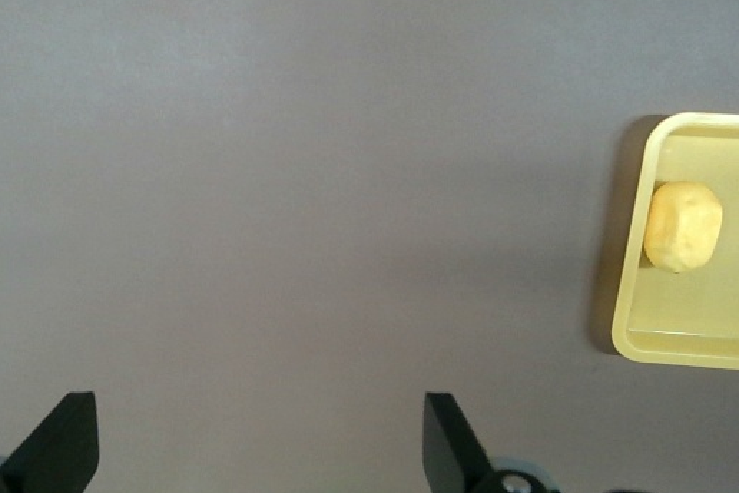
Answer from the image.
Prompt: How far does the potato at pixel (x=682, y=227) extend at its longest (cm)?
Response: 9.0

